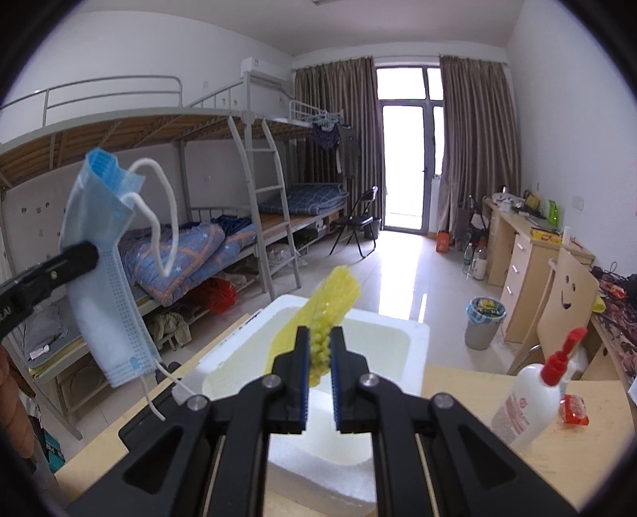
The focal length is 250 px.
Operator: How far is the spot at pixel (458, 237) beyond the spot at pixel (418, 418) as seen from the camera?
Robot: Looks like 264.6 cm.
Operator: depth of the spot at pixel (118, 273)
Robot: Roughly 12.0 cm.
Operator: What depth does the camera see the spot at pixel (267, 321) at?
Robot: 24.4 cm.
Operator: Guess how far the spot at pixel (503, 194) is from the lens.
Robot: The spot at pixel (503, 194) sits about 203.9 cm away.
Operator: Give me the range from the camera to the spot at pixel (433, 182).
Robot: Its depth is about 304.2 cm.
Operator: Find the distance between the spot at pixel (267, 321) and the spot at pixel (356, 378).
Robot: Approximately 17.3 cm.
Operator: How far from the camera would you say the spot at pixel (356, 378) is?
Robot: Depth: 8.5 cm.
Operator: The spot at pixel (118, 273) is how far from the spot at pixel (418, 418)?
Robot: Roughly 17.9 cm.
